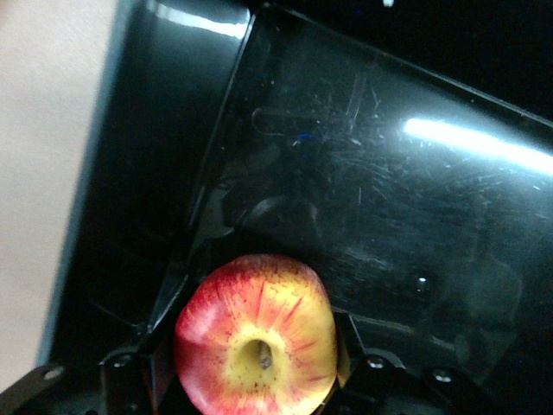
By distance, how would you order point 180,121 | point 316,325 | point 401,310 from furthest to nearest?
point 401,310
point 180,121
point 316,325

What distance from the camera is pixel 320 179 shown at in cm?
19.3

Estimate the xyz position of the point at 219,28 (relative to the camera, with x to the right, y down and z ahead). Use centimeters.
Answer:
(-2.7, -8.3, 15.2)

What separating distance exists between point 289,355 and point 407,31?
145 mm

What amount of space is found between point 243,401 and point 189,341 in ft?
0.100

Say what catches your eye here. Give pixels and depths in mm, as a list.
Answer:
- box (363,173): 190 mm
- apple (257,338): 128 mm

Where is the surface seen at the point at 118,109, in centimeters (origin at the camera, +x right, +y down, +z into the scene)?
(-4.8, -3.1, 10.0)

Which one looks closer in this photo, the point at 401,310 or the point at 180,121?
the point at 180,121

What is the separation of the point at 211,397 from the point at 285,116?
0.140 metres

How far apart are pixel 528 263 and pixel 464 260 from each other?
0.119ft

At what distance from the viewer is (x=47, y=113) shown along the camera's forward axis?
0.200m

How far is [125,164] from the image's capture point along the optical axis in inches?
4.63

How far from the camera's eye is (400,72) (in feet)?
0.572

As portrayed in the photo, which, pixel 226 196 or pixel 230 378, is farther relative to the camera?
pixel 226 196

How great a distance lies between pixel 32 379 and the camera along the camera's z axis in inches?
3.95

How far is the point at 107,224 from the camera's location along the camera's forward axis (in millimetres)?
123

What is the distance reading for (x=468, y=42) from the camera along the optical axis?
0.449ft

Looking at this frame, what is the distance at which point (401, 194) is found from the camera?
0.191 meters
